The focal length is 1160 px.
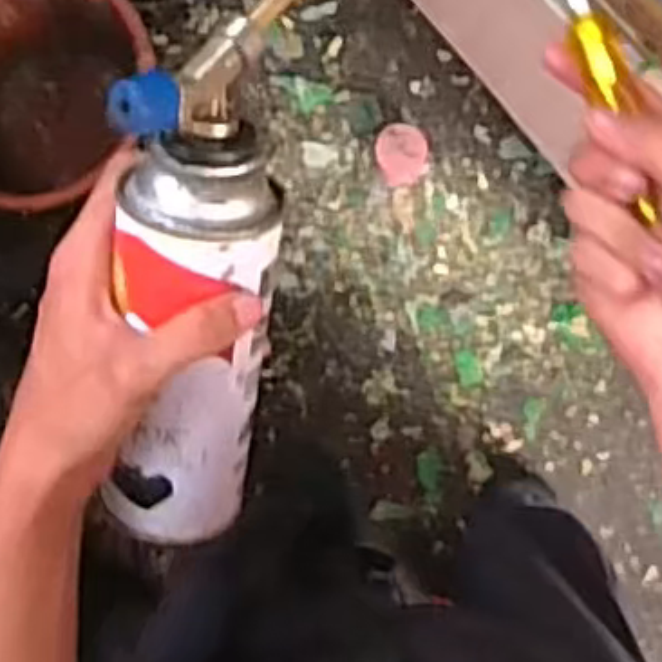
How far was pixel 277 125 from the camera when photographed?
143.9 cm

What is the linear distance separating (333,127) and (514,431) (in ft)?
1.419

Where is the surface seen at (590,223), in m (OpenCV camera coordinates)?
(0.103, -0.043, 0.478)

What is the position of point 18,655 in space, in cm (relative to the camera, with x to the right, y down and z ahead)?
(-12.7, 13.2, 45.9)

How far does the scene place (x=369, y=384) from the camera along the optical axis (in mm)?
1439

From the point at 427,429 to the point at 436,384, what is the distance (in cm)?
5.7

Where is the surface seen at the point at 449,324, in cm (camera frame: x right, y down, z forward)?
(14.4, -0.7, 144.1)

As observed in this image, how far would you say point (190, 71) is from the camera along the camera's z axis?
1.369 feet

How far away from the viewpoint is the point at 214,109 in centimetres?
43.4

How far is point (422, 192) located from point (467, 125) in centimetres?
9.9

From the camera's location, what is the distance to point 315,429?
4.738 feet

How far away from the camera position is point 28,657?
46.1cm

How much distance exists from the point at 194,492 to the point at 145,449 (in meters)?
0.030

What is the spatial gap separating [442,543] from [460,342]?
24.6cm

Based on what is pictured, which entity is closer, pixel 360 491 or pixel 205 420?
pixel 205 420

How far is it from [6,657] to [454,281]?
1044 millimetres

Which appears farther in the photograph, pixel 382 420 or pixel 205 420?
pixel 382 420

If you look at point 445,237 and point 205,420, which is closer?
point 205,420

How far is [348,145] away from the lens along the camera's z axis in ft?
4.747

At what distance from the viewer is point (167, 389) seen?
0.461 m

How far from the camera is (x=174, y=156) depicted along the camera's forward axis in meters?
0.432
